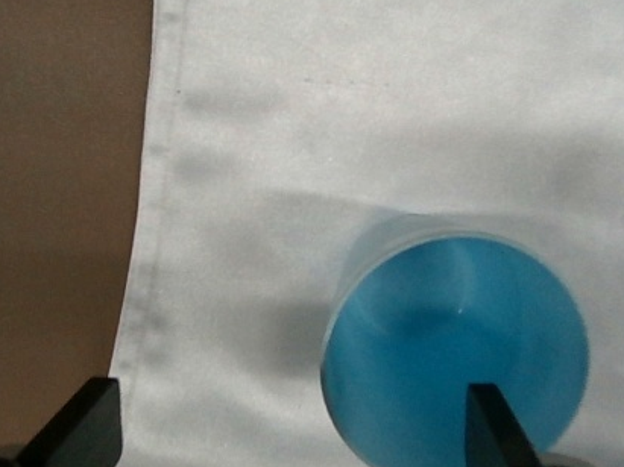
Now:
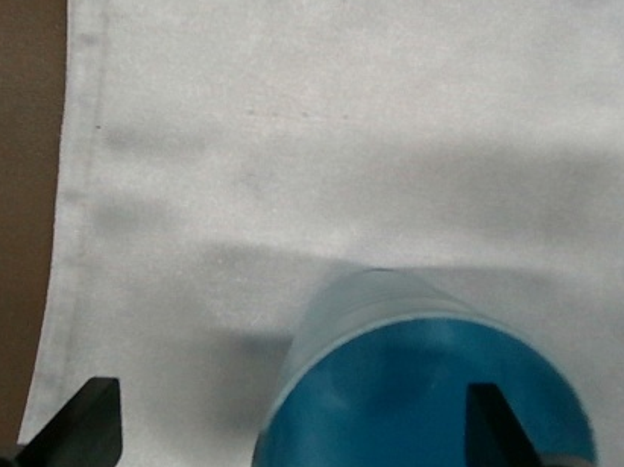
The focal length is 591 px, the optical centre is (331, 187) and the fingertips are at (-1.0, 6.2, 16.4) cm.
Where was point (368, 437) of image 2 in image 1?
[403, 353]
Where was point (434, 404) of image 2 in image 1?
[459, 328]
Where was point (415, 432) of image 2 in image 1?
[442, 350]
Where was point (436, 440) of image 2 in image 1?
[460, 357]
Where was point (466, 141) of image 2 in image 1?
[490, 106]
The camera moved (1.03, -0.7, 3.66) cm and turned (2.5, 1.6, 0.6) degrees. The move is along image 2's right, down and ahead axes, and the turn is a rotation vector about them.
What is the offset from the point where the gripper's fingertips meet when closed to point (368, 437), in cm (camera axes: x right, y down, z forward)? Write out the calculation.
Match in image 1: (403, 353)
Lens distortion: small
Without the rotation = (403, 353) rotated by (-2.5, -1.6, -0.6) degrees = (389, 380)
Disparity in y = 380 − 437 = -57 px
Pixels from centre = 380 − 187 = 193 px
Depth = (focal length × move down − pixels from centre × move ahead) ÷ disparity = (591 × (-0.7) − 193 × 3.66) ÷ (-57) = (-413.7 − 706.38) ÷ (-57) = -1120.08 ÷ (-57) = 19.7 cm
Right of the camera = (x − centre x) × depth ÷ focal length = (368 − 331) × 19.7 ÷ 591 = 1.2 cm
Down from the camera = (y − centre y) × depth ÷ focal length = (437 − 187) × 19.7 ÷ 591 = 8.3 cm
From the fingertips = (right, down, depth) − fingertips = (1.2, 8.3, 19.7) − (-1.0, 6.2, 16.4) = (2.2, 2.1, 3.3) cm
Would the fingertips close on that exact spot? no
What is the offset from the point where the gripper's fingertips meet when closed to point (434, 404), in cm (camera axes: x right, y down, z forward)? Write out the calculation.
Match in image 1: (459, 328)
Lens distortion: small
Without the rotation = (459, 328) rotated by (-2.5, -1.6, -0.6) degrees = (445, 353)
Disparity in y = 353 − 404 = -51 px
Pixels from centre = 353 − 187 = 166 px
Depth = (focal length × move down − pixels from centre × move ahead) ÷ disparity = (591 × (-0.7) − 166 × 3.66) ÷ (-51) = (-413.7 − 607.56) ÷ (-51) = -1021.26 ÷ (-51) = 20.0 cm
Right of the camera = (x − centre x) × depth ÷ focal length = (434 − 331) × 20.0 ÷ 591 = 3.5 cm
Down from the camera = (y − centre y) × depth ÷ focal length = (404 − 187) × 20.0 ÷ 591 = 7.3 cm
From the fingertips = (right, down, depth) − fingertips = (3.5, 7.3, 20.0) − (-1.0, 6.2, 16.4) = (4.5, 1.1, 3.6) cm
Would the fingertips close on that exact spot? no
